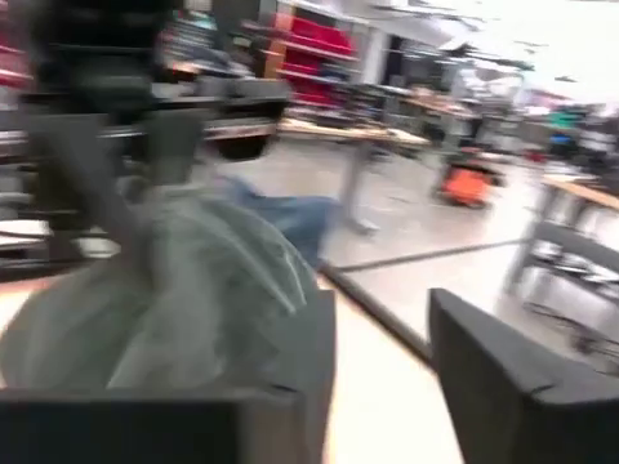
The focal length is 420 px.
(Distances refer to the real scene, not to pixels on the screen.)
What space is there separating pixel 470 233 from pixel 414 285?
1.345 m

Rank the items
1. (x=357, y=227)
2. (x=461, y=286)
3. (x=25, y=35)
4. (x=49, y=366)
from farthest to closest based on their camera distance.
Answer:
1. (x=357, y=227)
2. (x=461, y=286)
3. (x=25, y=35)
4. (x=49, y=366)

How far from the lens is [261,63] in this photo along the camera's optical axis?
473.3 centimetres

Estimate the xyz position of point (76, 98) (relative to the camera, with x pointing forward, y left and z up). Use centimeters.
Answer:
(18.8, 10.0, 5.8)

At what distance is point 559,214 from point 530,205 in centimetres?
241.2

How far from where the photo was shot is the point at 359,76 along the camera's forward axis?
547.2cm

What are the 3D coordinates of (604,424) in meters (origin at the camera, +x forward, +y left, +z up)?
(0.042, -0.031, -0.021)

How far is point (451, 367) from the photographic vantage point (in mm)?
86

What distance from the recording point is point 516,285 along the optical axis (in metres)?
2.717

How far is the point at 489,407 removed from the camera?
0.069 meters

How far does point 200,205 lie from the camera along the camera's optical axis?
7.35 inches

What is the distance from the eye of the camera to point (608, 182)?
2276 millimetres

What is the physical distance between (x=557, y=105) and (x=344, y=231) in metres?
3.805

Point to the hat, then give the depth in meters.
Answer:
[170,309], 0.169 meters

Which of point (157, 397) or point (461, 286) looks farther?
point (461, 286)

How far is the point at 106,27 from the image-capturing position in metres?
0.190

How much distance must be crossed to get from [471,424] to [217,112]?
201 millimetres

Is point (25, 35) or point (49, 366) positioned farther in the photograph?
point (25, 35)
